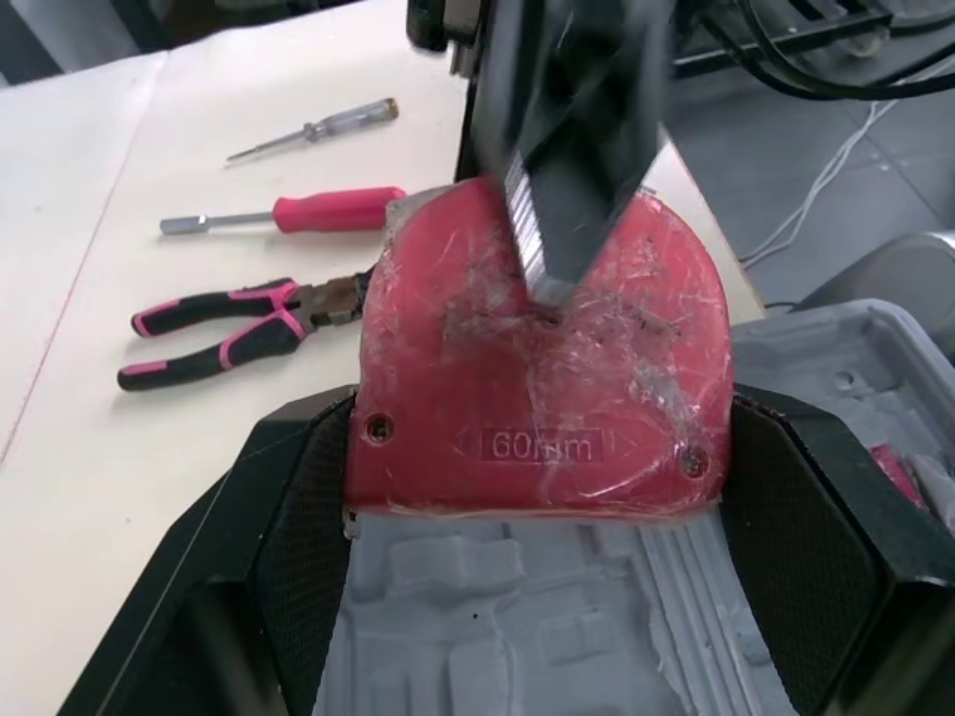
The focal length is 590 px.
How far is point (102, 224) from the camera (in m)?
0.41
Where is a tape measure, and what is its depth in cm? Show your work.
Position in the image: (493, 373)
Edges: (363, 339), (732, 366)
Apparent span = √((732 - 363)² + (366 - 339)²) = 370 px
Real span ≈ 5.6 cm
Distance = focal length × real span / apparent span = 590 × 5.6 / 370 = 8.9 cm
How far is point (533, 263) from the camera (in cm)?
8.3
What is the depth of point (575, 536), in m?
0.21
